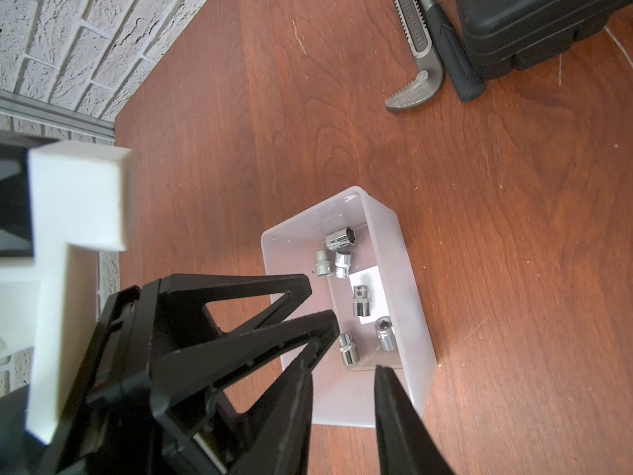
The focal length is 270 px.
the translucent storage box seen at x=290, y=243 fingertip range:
174 mm.
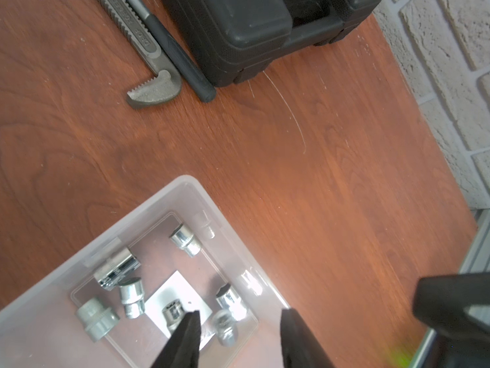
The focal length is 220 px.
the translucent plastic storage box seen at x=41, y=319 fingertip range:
146 mm.
